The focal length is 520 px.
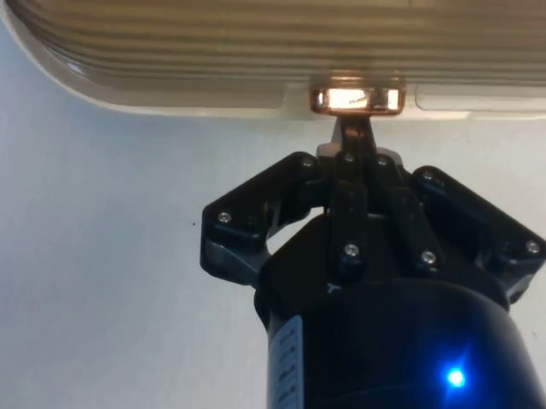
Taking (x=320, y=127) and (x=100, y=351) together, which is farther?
(x=100, y=351)

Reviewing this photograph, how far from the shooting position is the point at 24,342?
0.507 meters

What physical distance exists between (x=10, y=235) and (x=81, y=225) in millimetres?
63

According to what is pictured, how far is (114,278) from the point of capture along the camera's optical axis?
1.583 feet

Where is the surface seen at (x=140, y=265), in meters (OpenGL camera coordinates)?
(-0.123, -0.048, -0.478)

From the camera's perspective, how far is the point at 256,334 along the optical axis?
513 mm

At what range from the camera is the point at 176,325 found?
505mm

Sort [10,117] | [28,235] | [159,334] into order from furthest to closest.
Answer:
1. [159,334]
2. [28,235]
3. [10,117]

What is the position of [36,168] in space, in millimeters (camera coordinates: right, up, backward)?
(-200, 38, -439)

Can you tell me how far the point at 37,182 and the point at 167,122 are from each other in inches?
4.89

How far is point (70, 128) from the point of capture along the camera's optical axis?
426mm

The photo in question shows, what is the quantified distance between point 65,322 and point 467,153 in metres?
0.399

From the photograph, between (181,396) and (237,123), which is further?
(181,396)

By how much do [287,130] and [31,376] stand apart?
1.162 ft

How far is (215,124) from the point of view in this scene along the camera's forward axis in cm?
42.9

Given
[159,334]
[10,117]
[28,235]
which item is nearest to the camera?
[10,117]

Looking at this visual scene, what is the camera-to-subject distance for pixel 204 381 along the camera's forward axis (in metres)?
0.533

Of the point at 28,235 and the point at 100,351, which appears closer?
the point at 28,235

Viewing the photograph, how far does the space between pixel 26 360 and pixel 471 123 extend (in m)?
0.470

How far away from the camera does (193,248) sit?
0.473 meters

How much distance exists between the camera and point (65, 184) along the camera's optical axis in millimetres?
445

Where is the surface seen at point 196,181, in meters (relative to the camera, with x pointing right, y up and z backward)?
(-0.067, 0.028, -0.448)

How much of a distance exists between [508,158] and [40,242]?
41.6cm
